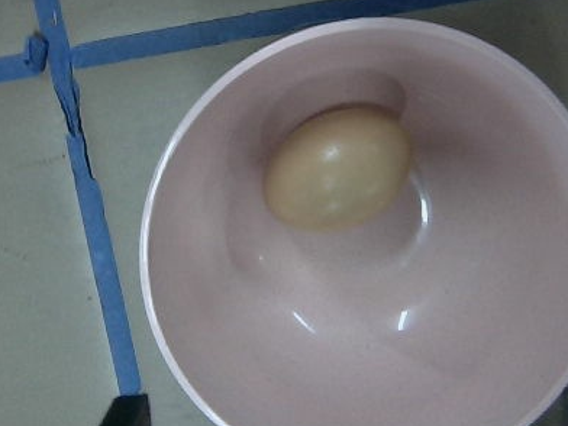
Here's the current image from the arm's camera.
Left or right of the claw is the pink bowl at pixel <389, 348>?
Right, as far as I can tell.
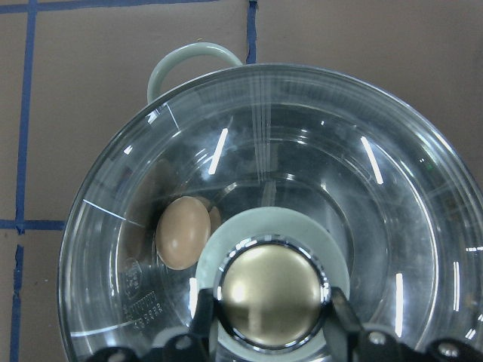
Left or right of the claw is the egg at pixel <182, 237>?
Left, as far as I can tell.
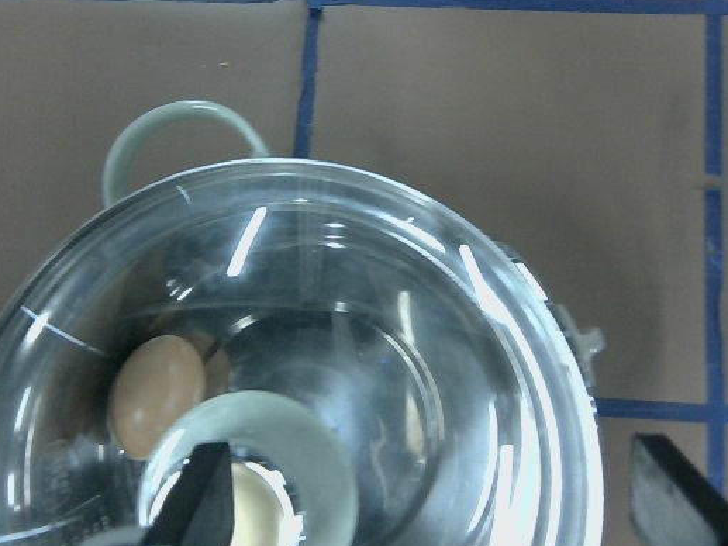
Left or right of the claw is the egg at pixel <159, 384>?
Left, as far as I can tell.
